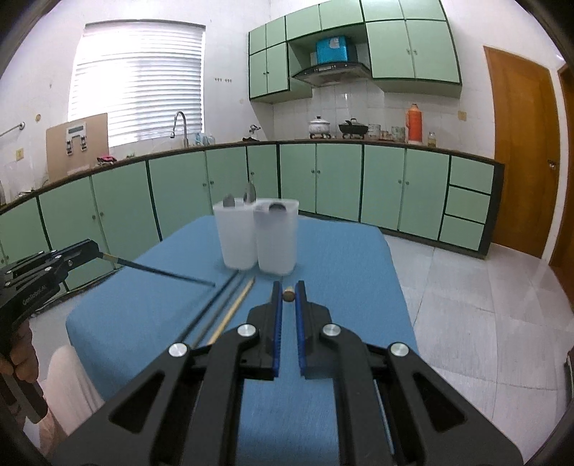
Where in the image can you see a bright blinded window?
(136,79)

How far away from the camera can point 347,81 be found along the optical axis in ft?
6.335

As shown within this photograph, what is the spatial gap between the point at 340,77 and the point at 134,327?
2.490 m

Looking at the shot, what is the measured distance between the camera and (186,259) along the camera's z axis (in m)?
0.449

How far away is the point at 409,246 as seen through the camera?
1.561 m

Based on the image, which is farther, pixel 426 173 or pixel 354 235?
pixel 426 173

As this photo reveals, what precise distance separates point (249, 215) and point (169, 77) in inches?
86.73

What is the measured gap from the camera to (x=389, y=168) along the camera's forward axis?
156.5cm

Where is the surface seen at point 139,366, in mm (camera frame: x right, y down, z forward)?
(-190, 167, 194)

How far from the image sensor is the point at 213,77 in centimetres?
188.0

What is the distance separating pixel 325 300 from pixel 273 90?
96.89 inches

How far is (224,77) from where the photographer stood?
197.4cm

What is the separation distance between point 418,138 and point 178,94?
223.1 centimetres

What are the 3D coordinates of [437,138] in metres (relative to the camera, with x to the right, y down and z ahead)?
(1.411, -0.927, 1.604)

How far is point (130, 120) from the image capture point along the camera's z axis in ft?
4.547

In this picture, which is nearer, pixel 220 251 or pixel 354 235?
pixel 220 251

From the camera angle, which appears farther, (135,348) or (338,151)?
(338,151)

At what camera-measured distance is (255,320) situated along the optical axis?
88mm
